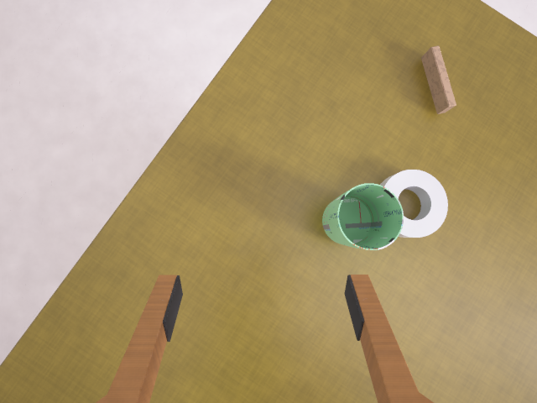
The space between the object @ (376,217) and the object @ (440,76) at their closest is 12.2 cm.
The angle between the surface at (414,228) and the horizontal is 0°.
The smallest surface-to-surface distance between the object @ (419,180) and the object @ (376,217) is 0.6 cm.
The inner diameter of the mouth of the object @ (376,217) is 4.9 cm.
